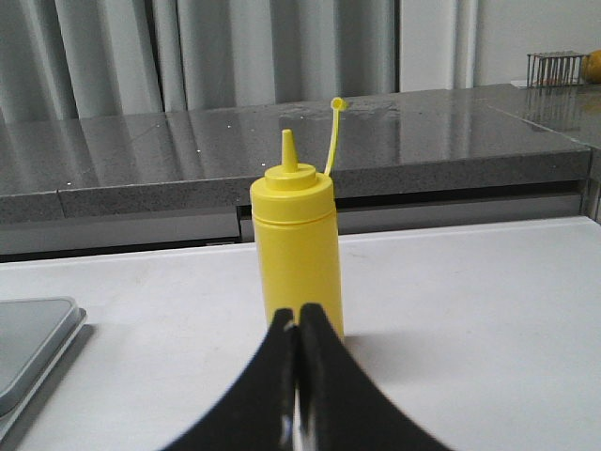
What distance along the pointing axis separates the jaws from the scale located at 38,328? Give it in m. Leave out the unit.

0.262

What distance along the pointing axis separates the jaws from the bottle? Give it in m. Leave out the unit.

0.196

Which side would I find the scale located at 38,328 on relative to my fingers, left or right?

left

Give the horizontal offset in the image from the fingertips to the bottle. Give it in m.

left 0.007

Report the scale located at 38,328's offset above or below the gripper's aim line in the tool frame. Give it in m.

down 0.175

